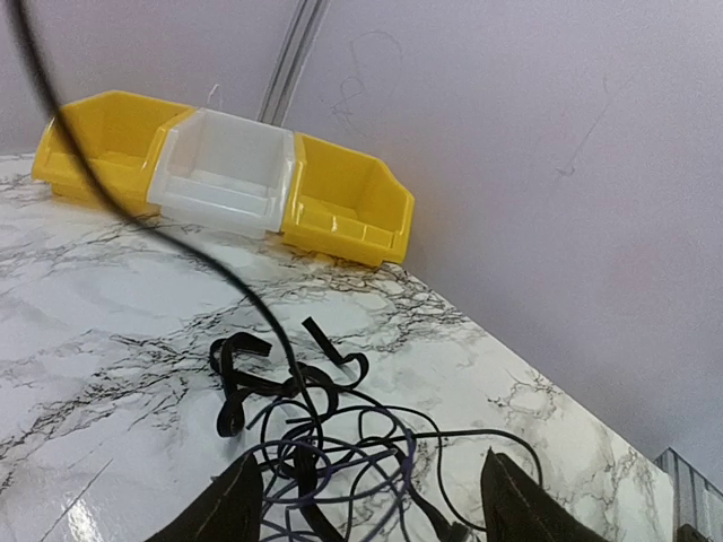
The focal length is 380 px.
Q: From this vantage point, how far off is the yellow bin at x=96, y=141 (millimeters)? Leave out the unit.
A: 340
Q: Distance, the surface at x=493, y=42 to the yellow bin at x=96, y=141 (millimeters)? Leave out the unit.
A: 464
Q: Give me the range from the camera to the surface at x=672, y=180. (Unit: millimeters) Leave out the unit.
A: 273
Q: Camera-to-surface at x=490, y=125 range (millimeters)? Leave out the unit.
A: 384
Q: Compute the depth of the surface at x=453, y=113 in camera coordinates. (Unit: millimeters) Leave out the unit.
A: 409
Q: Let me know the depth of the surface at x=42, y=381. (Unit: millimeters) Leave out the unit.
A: 139
